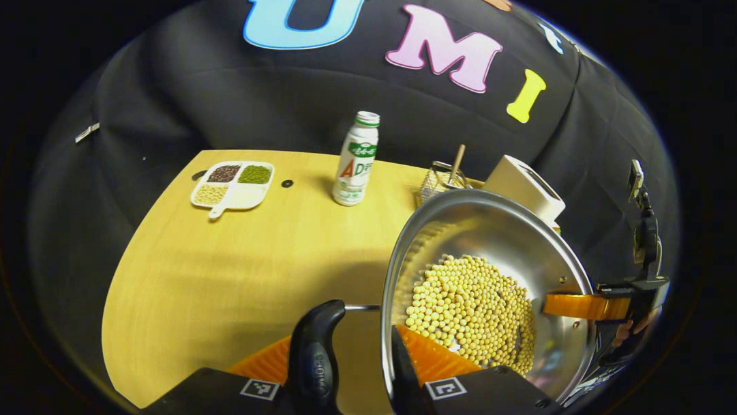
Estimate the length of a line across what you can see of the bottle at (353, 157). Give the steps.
Physical size ≈ 5.6 cm
Edge pixels: (340, 154), (372, 162)
Apparent size = √((372 − 340)² + (162 − 154)²) = 33 px
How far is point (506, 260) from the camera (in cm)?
22.5
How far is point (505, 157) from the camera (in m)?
0.454
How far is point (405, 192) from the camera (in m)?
0.502
